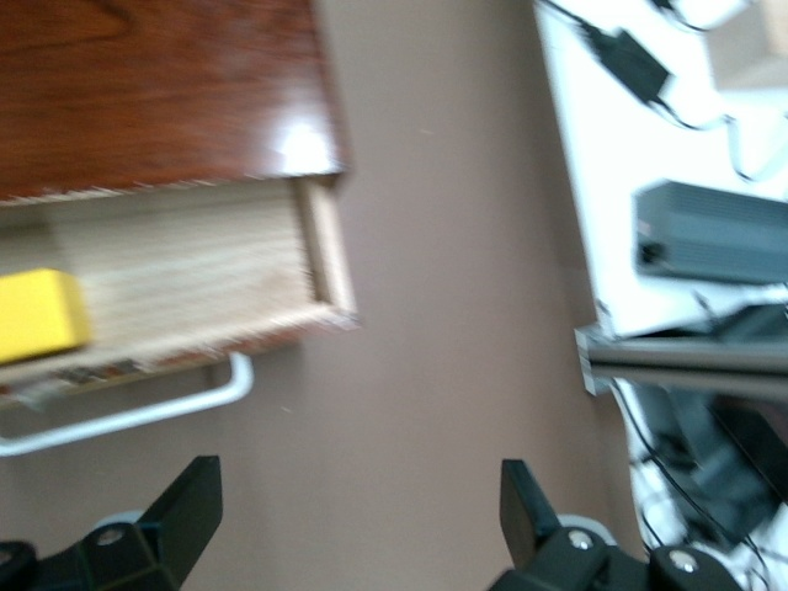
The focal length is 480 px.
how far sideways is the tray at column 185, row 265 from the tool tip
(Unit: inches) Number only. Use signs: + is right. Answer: -5.9
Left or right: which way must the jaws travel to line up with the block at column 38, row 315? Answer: left
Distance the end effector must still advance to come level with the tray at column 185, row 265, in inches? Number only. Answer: 8.2
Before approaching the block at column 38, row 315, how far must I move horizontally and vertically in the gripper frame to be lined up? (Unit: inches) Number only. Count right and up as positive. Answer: (-8.2, 1.3)
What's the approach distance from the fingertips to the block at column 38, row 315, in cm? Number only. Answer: 13.2
